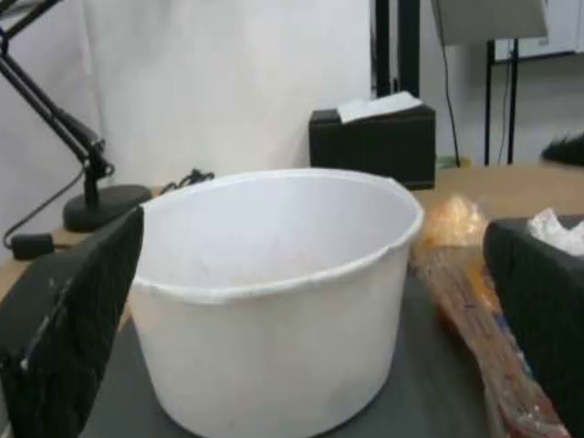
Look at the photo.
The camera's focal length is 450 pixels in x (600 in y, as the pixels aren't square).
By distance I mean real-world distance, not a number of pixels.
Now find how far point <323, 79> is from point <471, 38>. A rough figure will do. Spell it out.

one hundred thirty-five centimetres

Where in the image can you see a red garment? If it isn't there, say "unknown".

unknown

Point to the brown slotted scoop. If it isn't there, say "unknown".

unknown

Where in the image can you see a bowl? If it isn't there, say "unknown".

<270, 307>

